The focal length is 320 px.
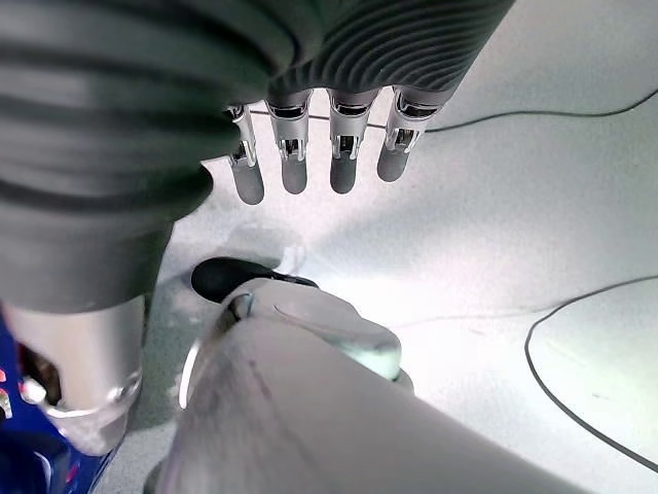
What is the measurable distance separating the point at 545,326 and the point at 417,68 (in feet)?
2.222

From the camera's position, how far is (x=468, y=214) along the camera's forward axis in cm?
58.6

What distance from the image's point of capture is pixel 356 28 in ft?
0.206

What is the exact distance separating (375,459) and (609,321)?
760 mm

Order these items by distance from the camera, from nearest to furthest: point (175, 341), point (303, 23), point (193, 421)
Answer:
1. point (303, 23)
2. point (193, 421)
3. point (175, 341)

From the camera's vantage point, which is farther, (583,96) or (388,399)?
(583,96)

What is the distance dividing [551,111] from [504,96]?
0.097 meters

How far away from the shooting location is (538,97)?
608 millimetres

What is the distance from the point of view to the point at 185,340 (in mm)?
510

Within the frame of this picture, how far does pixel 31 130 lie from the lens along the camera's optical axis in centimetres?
3.4

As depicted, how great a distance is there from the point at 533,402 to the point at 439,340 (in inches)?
8.27

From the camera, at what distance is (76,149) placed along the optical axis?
0.120 feet

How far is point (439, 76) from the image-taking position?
0.085 meters

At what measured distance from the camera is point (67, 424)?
0.211 feet

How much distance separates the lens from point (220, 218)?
54.8cm

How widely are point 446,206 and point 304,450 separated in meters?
0.571

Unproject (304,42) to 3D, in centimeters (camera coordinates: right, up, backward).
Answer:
(-0.1, 3.4, -5.2)

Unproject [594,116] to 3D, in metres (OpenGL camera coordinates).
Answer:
(0.533, 0.275, -0.620)

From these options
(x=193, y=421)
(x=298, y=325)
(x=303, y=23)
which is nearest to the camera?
(x=303, y=23)

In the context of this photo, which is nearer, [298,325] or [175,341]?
[298,325]

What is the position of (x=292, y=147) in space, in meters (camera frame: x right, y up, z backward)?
(-0.010, 0.054, -0.156)

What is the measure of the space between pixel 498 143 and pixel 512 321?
32.2cm

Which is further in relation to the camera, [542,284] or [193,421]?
[542,284]
